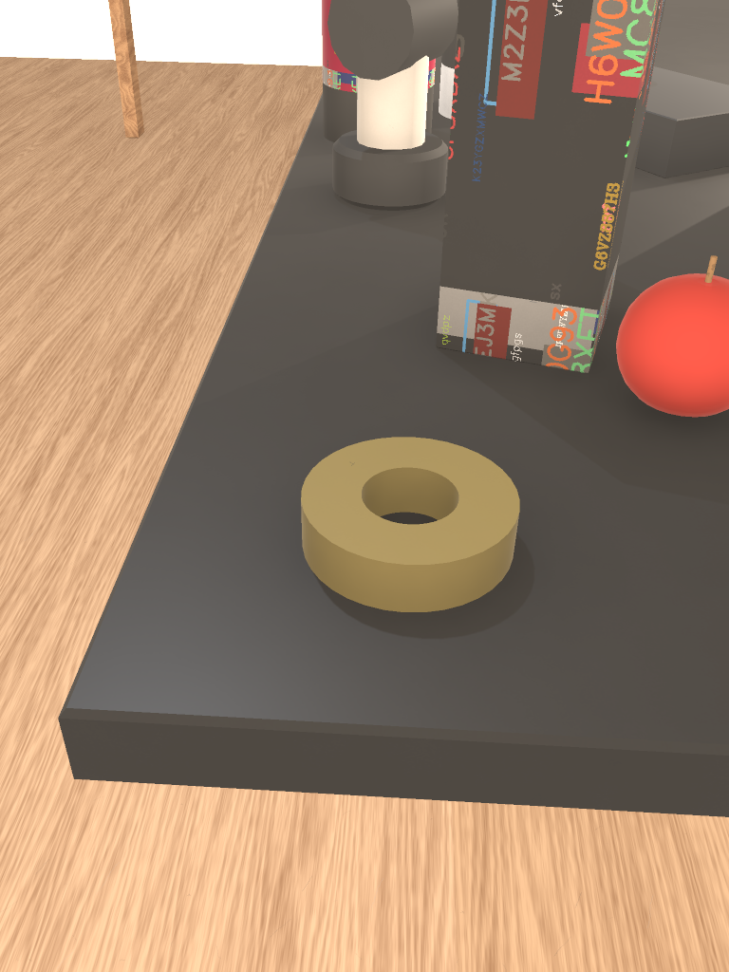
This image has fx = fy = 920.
1. The surface at (232, 184) or the surface at (448, 345): which one is nearer the camera?
Looks like the surface at (448, 345).
2. The surface at (417, 285) or the surface at (84, 221): which one is nearer the camera?
Looks like the surface at (417, 285).
3. The surface at (441, 737) or the surface at (286, 501): which one is nearer the camera?
Looks like the surface at (441, 737).
4. From where this photo was taken, how far away is the surface at (139, 294)?
Roughly 229.4 cm from the viewpoint.
5. What's the distance between the surface at (139, 294) and the surface at (441, 737)?
Approximately 220.1 cm.
